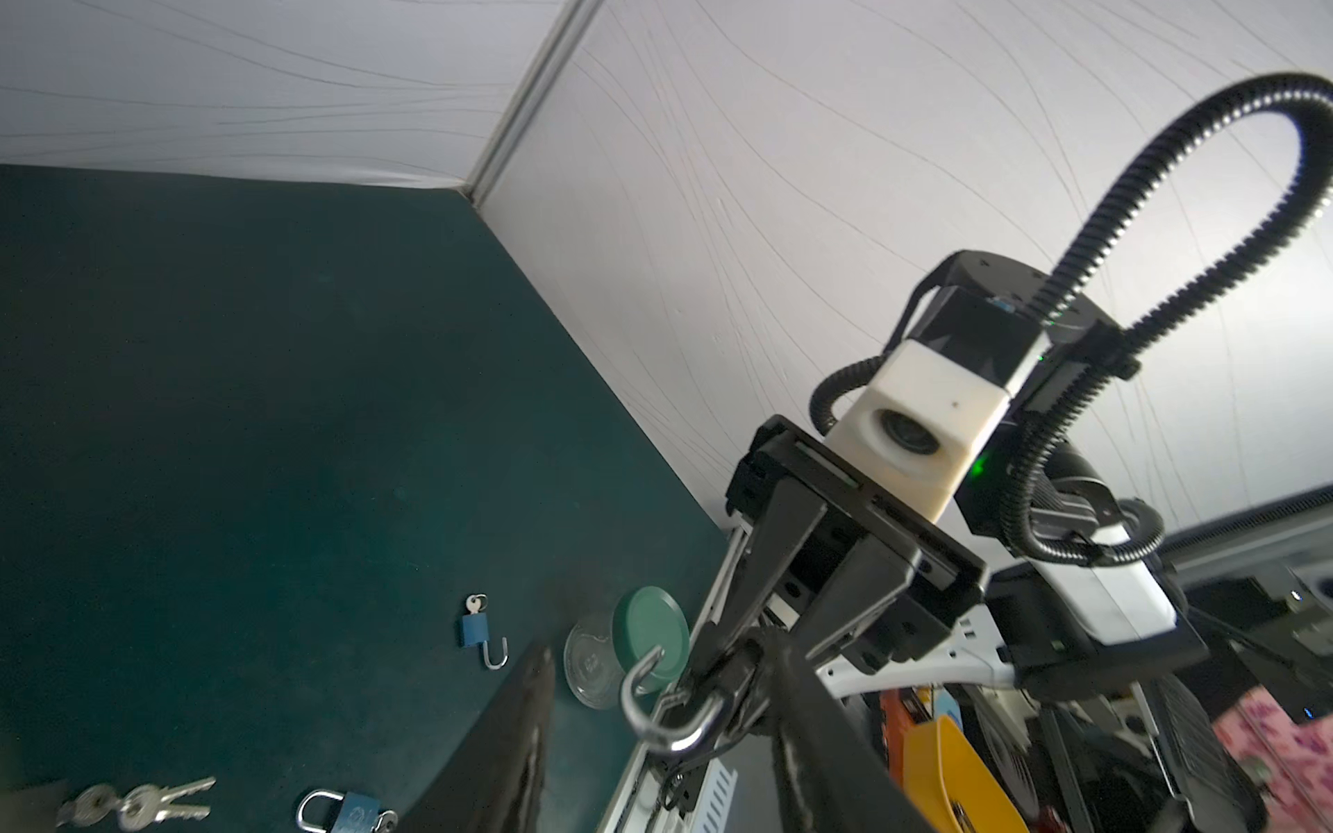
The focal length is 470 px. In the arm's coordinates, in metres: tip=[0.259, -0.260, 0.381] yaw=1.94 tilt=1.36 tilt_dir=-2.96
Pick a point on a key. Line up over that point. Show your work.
Key: at (146, 808)
Where the gripper would land: below the picture
Offset right in the picture ≈ -0.062 m
Offset up in the picture ≈ 0.015 m
Picture right, in the arm's axes = (cos(yaw), sin(yaw)) = (cos(1.94), sin(1.94)) = (-0.361, 0.933)
Picture up, in the arm's axes = (-sin(yaw), cos(yaw)) = (-0.933, -0.361)
Move = offset right * picture right + offset up * picture up = -0.062 * (-0.361, 0.933) + 0.015 * (-0.933, -0.361) = (0.008, -0.063) m
Target = tip + move = (0.259, -0.260) + (0.008, -0.063) = (0.267, -0.323) m
Distance to move = sqrt(0.008^2 + (-0.063)^2) = 0.064 m
Lined up before moving (within 0.02 m)? 0.064 >= 0.02, so no
